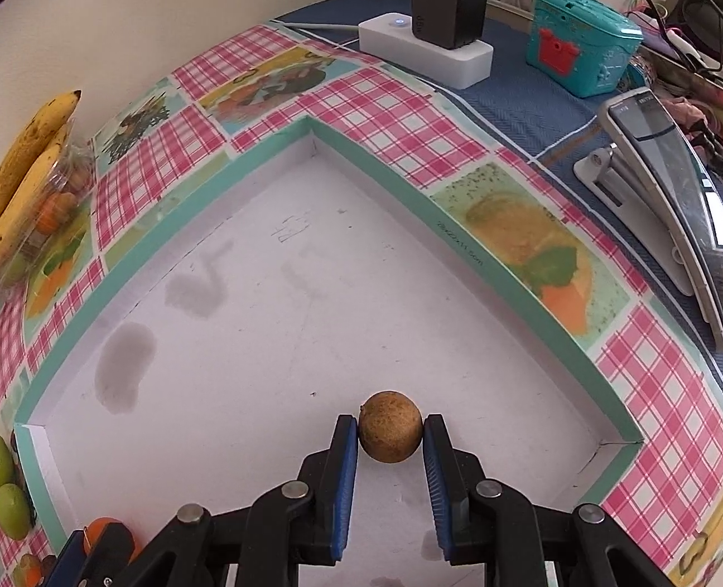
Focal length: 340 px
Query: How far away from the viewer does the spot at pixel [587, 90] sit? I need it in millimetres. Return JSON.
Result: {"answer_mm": 202}
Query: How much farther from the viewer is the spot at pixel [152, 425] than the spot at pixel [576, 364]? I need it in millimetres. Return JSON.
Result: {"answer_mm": 34}
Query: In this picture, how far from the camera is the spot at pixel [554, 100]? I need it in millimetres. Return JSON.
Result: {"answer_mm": 207}
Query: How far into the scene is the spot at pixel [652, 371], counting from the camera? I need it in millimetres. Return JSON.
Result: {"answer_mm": 125}
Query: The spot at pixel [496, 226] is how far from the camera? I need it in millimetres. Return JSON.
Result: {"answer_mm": 168}
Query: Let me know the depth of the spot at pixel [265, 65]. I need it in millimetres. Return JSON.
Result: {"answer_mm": 271}
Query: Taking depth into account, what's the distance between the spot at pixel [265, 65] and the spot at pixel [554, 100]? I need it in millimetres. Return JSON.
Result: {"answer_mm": 258}
